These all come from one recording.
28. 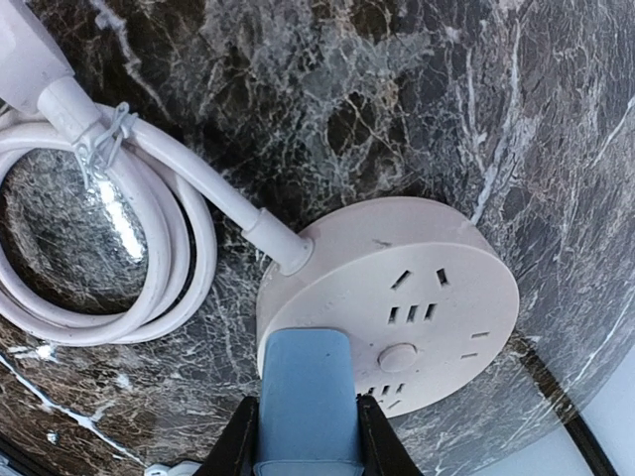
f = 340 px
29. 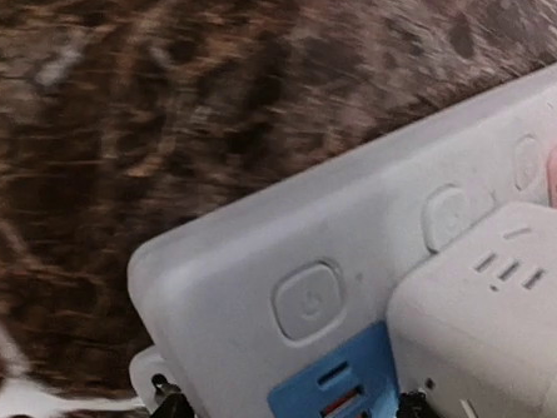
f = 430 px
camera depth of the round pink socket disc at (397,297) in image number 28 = 97 mm
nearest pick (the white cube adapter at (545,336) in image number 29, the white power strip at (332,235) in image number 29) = the white cube adapter
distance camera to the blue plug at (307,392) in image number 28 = 82 mm
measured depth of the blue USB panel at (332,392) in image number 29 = 88 mm
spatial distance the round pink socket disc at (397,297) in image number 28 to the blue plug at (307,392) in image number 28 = 38 mm
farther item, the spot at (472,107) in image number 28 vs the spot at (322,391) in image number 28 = the spot at (472,107) in image number 28
